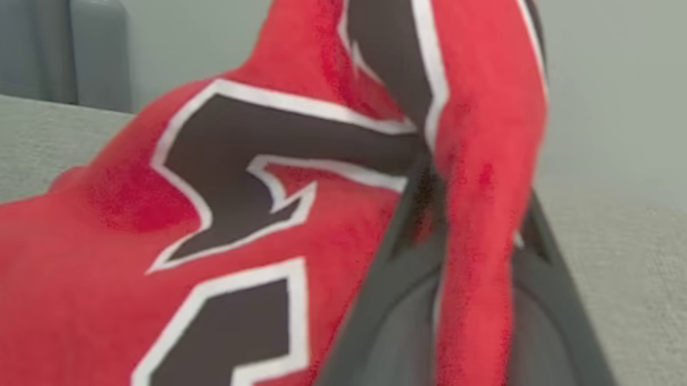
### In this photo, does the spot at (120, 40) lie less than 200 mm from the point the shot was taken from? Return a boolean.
false

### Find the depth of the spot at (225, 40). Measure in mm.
539 mm

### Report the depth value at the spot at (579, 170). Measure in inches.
23.9 in

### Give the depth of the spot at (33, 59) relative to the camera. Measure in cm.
56.3 cm

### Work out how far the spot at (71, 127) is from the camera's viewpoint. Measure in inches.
11.3 in

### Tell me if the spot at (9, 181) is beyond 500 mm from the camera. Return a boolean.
false

